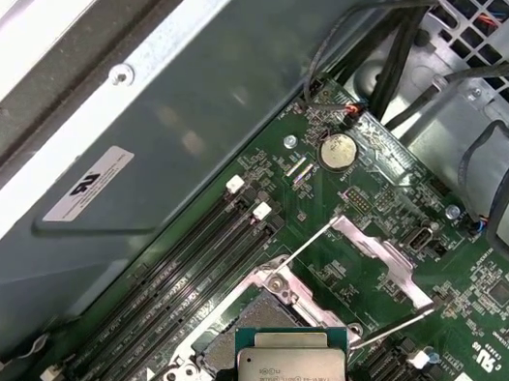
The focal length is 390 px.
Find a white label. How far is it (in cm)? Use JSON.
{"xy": [115, 159], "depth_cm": 11.4}
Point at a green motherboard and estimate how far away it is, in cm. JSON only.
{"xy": [492, 339], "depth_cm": 21.6}
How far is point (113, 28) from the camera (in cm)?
7.3
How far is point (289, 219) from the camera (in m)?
0.222
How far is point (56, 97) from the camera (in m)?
0.074
